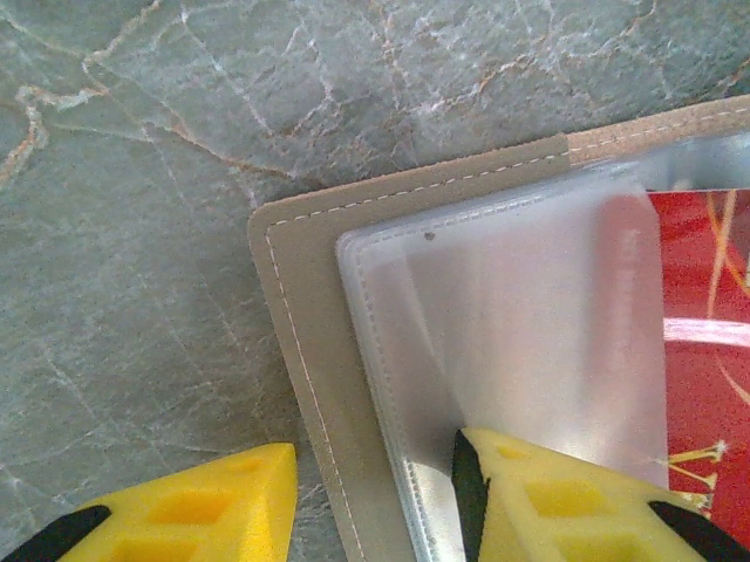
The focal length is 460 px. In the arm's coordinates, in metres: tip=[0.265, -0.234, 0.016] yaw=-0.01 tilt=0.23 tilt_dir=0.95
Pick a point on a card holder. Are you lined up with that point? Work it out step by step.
Card holder: at (307, 351)
Going straight down, the gripper lands at: (372, 440)
Error right in the picture ~ -0.012 m
Error up in the picture ~ 0.021 m
Picture right, in the arm's axes = (cos(yaw), sin(yaw)) = (cos(-0.01), sin(-0.01)) = (1.000, -0.010)
Picture up, in the arm's axes = (-sin(yaw), cos(yaw)) = (0.010, 1.000)
Move = error right * picture right + error up * picture up = -0.012 * (1.000, -0.010) + 0.021 * (0.010, 1.000) = (-0.012, 0.021) m
Target = tip + move = (0.265, -0.234) + (-0.012, 0.021) = (0.253, -0.213) m
Distance to move = sqrt((-0.012)**2 + 0.021**2) = 0.024 m
Lined up (within 0.02 m)? 0.024 >= 0.02, so no
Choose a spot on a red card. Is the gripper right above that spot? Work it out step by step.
Red card: at (703, 376)
Going straight down, the gripper lands at: (372, 440)
Error right in the picture ~ 0.073 m
Error up in the picture ~ 0.011 m
Picture right, in the arm's axes = (cos(yaw), sin(yaw)) = (cos(-0.01), sin(-0.01)) = (1.000, -0.010)
Picture up, in the arm's axes = (-sin(yaw), cos(yaw)) = (0.010, 1.000)
Move = error right * picture right + error up * picture up = 0.073 * (1.000, -0.010) + 0.011 * (0.010, 1.000) = (0.073, 0.010) m
Target = tip + move = (0.265, -0.234) + (0.073, 0.010) = (0.338, -0.224) m
Distance to move = sqrt(0.073**2 + 0.010**2) = 0.074 m
Lined up (within 0.02 m)? 0.074 >= 0.02, so no
